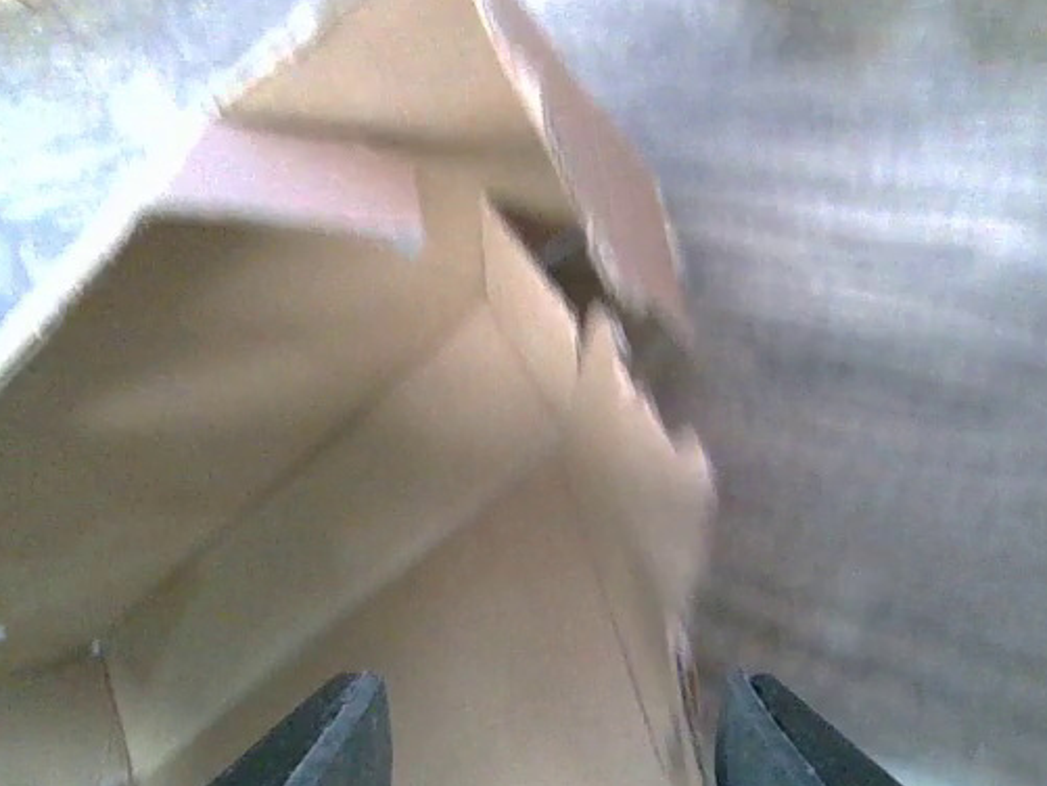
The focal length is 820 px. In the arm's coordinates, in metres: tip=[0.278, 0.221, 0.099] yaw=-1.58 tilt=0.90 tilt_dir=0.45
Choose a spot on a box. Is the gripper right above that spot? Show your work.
Box: pixel (299, 433)
Where the gripper would land: (752, 722)
Error right in the image ≈ -0.111 m
Error up in the image ≈ 0.073 m
Image right, in the arm's axes = (cos(yaw), sin(yaw)) = (cos(-1.58), sin(-1.58)) = (-0.009, -1.000)
Image up, in the arm's axes = (-sin(yaw), cos(yaw)) = (1.000, -0.009)
Move = error right × image right + error up × image up = -0.111 × (-0.009, -1.000) + 0.073 × (1.000, -0.009) = (0.074, 0.110) m
Target = tip + move = (0.278, 0.221) + (0.074, 0.110) = (0.352, 0.331) m
Length of the move = √(0.074² + 0.110²) = 0.133 m
Lined up (within 0.02 m)? 0.133 ≥ 0.02, so no
